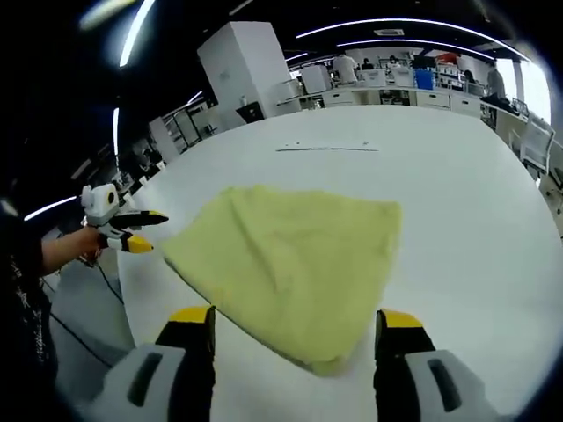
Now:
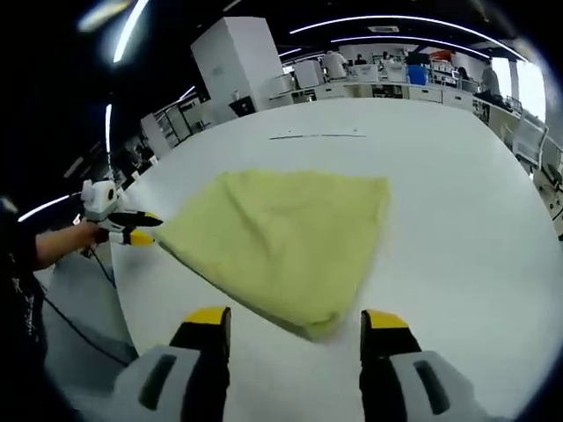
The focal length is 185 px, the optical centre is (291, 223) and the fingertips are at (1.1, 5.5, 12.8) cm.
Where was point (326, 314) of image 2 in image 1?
[334, 354]
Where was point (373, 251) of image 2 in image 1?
[382, 285]
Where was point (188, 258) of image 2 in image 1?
[193, 280]
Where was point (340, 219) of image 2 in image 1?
[349, 249]
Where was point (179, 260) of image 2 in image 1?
[185, 281]
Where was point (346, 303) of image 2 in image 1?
[354, 341]
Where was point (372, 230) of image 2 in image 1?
[382, 264]
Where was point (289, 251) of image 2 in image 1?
[296, 282]
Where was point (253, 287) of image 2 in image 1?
[259, 318]
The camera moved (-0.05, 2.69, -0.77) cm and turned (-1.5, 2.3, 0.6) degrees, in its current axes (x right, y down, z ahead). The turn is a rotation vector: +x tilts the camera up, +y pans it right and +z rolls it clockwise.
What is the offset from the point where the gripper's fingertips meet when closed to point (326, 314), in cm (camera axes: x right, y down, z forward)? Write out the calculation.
In image 1: (334, 354)
Lens distortion: too large to triangulate
Depth: about 13.2 cm
Right of the camera: about 2.8 cm
Down from the camera: about 7.2 cm
Offset = (right, down, depth) - fingertips = (2.8, 7.2, 13.2) - (1.1, 5.5, 12.8) = (1.7, 1.7, 0.4) cm
Between the fingers? maybe
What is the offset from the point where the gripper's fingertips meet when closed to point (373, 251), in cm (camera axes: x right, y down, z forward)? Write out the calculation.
In image 1: (382, 285)
Lens distortion: too large to triangulate
Depth: about 16.7 cm
Right of the camera: about 8.0 cm
Down from the camera: about 2.7 cm
Offset = (right, down, depth) - fingertips = (8.0, 2.7, 16.7) - (1.1, 5.5, 12.8) = (6.9, -2.8, 3.9) cm
Between the fingers? no
